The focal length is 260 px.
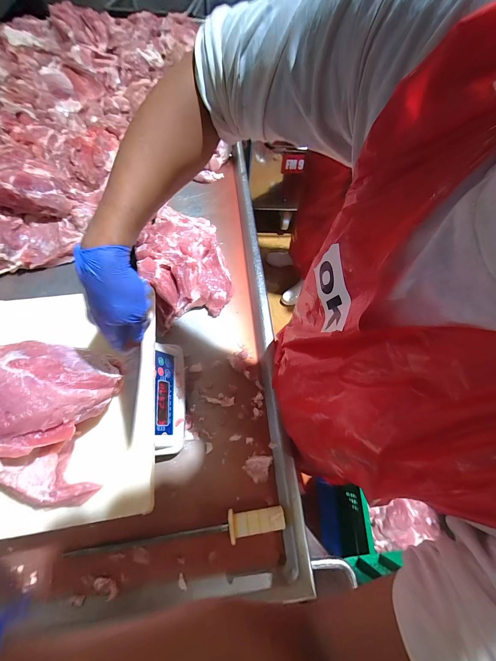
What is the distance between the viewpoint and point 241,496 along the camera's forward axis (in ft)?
1.705

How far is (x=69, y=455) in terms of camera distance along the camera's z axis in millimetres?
372

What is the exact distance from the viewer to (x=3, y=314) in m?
0.486

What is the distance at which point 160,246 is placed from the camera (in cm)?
70.4

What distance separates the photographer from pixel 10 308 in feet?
1.593

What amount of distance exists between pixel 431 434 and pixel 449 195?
6.22 inches

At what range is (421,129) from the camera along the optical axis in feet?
0.552

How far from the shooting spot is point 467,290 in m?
0.157

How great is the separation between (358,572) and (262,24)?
3.611ft

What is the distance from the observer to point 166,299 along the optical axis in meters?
0.633

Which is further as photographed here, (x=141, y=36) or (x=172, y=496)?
(x=141, y=36)

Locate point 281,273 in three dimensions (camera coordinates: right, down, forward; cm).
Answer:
(24.1, -40.5, 183.9)

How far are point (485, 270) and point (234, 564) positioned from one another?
0.580m

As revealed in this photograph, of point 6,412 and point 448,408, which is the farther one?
point 6,412

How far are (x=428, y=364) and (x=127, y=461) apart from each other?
0.395 meters

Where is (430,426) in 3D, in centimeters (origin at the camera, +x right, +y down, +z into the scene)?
(12.8, 6.7, 18.1)

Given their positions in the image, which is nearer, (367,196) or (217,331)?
(367,196)

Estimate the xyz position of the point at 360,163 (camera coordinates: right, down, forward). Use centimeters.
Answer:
(9.3, -13.8, 21.5)

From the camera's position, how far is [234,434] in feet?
1.872

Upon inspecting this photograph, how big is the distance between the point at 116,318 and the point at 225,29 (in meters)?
0.295

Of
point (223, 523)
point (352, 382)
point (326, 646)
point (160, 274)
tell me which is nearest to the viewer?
point (326, 646)

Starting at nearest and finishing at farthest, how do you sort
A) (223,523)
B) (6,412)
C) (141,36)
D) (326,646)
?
1. (326,646)
2. (6,412)
3. (223,523)
4. (141,36)

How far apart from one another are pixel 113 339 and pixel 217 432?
34.3 centimetres
